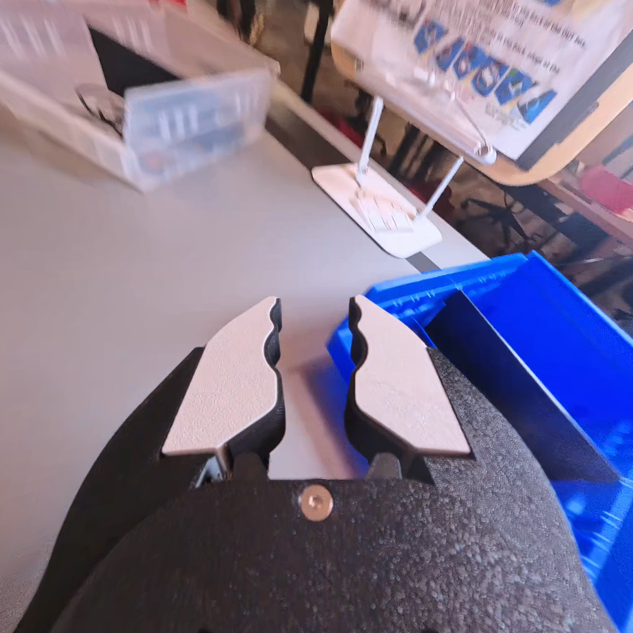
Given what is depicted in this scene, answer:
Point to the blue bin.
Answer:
(513, 342)

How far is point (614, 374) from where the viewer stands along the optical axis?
0.292 m

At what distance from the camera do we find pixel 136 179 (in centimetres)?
30.8

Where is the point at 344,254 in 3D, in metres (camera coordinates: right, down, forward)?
(0.039, -0.089, 0.377)

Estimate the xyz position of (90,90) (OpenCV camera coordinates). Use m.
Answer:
(-0.323, -0.322, 0.379)

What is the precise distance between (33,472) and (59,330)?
0.101m

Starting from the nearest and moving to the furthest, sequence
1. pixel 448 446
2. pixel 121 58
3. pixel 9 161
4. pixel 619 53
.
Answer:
pixel 448 446 → pixel 619 53 → pixel 9 161 → pixel 121 58

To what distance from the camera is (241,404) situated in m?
0.073

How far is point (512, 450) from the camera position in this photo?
62 mm

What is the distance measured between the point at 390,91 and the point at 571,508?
1.497 ft

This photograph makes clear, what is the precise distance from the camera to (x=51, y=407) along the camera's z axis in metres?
0.183

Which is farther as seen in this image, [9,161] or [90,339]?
[9,161]

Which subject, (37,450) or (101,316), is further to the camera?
(101,316)

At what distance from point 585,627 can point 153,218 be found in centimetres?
38.2

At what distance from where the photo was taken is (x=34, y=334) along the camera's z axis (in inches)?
8.02

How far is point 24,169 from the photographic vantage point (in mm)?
283

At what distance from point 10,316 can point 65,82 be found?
1.174ft

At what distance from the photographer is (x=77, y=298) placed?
228 mm
